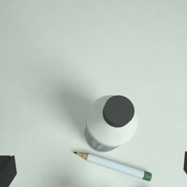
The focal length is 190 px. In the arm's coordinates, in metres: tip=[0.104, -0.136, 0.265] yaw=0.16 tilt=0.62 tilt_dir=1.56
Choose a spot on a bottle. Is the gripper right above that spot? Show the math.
Bottle: at (109, 123)
Spot straight below the gripper: (85, 167)
Error right in the image ≈ 0.018 m
Error up in the image ≈ 0.038 m
Image right, in the arm's axes = (cos(yaw), sin(yaw)) = (cos(0.16), sin(0.16)) = (0.987, 0.159)
Image up, in the arm's axes = (-sin(yaw), cos(yaw)) = (-0.159, 0.987)
Move = error right * image right + error up * image up = 0.018 * (0.987, 0.159) + 0.038 * (-0.159, 0.987) = (0.012, 0.040) m
Target = tip + move = (0.104, -0.136) + (0.012, 0.040) = (0.116, -0.096) m
Length of the move = sqrt(0.012^2 + 0.040^2) = 0.042 m
Lined up (within 0.02 m)? 0.042 >= 0.02, so no
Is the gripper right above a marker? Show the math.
Marker: at (115, 165)
Spot straight below the gripper: (85, 167)
Error right in the image ≈ 0.043 m
Error up in the image ≈ 0.001 m
Image right, in the arm's axes = (cos(yaw), sin(yaw)) = (cos(0.16), sin(0.16)) = (0.987, 0.159)
Image up, in the arm's axes = (-sin(yaw), cos(yaw)) = (-0.159, 0.987)
Move = error right * image right + error up * image up = 0.043 * (0.987, 0.159) + 0.001 * (-0.159, 0.987) = (0.042, 0.008) m
Target = tip + move = (0.104, -0.136) + (0.042, 0.008) = (0.146, -0.128) m
Length of the move = sqrt(0.042^2 + 0.008^2) = 0.043 m
Lined up (within 0.02 m)? 0.043 >= 0.02, so no
